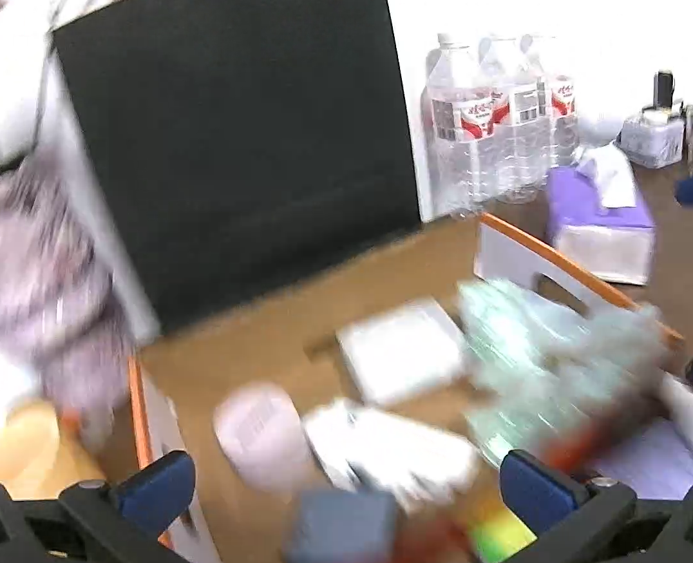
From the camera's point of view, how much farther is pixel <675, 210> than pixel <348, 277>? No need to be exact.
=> 120 mm
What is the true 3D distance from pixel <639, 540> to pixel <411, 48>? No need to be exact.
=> 503 mm
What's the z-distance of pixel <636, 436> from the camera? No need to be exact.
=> 259 mm
